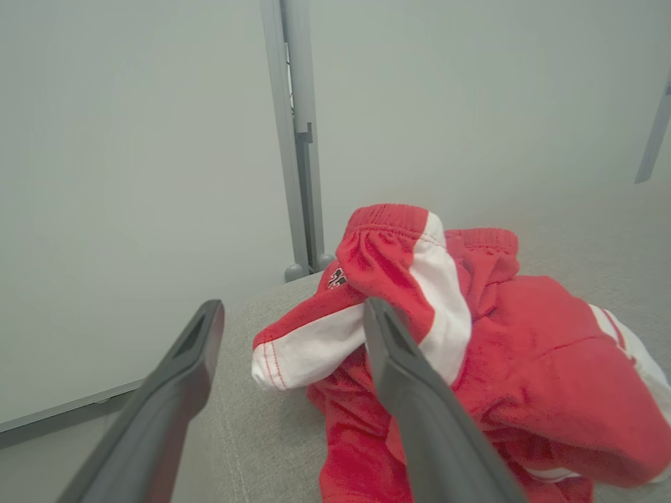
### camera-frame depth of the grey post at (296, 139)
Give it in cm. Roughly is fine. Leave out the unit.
64

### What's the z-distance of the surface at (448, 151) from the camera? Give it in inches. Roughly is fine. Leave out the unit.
31

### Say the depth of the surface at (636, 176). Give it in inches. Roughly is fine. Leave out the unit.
44

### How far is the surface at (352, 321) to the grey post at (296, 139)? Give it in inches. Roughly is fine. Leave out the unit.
21

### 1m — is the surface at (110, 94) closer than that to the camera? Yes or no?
Yes

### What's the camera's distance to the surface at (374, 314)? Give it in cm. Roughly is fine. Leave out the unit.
10

